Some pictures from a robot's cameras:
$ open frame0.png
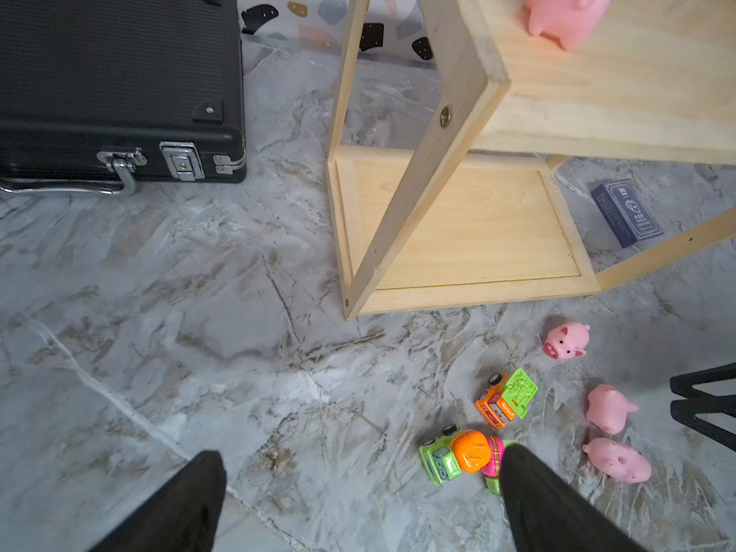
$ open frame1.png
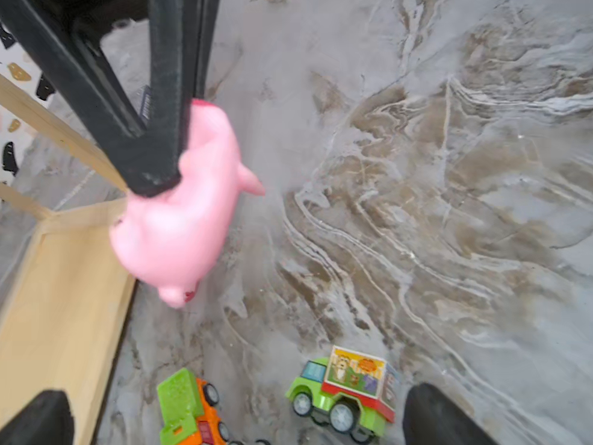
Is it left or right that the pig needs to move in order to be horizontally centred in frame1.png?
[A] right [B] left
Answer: A
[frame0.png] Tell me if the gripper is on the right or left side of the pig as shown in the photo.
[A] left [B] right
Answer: A
